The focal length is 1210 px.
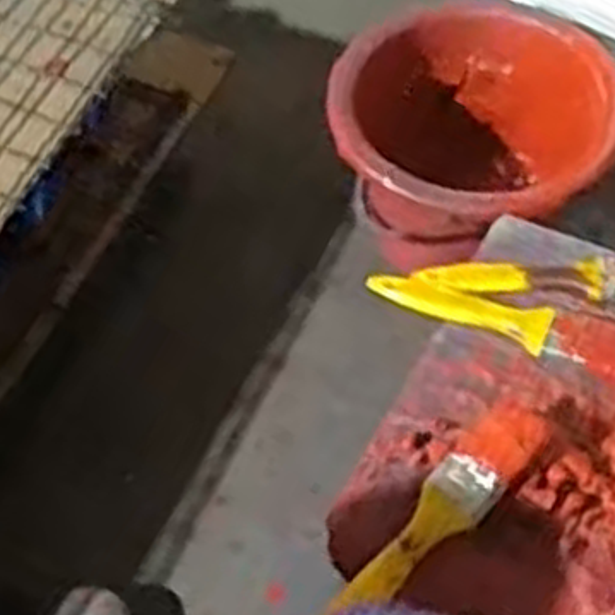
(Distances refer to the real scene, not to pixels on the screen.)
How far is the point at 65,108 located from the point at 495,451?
382mm

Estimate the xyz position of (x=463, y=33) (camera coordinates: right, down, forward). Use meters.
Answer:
(0.122, -0.215, 0.939)

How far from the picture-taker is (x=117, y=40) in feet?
2.83

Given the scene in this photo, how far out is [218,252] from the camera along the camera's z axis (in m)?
1.07

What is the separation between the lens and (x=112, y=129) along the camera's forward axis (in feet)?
2.93

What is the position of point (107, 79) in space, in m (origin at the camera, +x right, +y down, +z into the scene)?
(-0.140, -0.159, 0.843)

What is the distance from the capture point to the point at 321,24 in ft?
3.87

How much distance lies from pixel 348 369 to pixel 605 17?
348 millimetres

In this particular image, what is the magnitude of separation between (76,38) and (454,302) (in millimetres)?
340

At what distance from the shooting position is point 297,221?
1108mm

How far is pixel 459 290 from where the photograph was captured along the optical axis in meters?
0.75

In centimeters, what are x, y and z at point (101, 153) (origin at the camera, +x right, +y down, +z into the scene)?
(-15.0, -11.3, 88.5)

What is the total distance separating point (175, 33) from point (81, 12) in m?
0.08

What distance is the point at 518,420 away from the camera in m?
0.66

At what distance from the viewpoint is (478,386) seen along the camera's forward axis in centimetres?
70.9

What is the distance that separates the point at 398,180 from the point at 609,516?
0.960ft

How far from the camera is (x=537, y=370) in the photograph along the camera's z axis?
0.71 meters
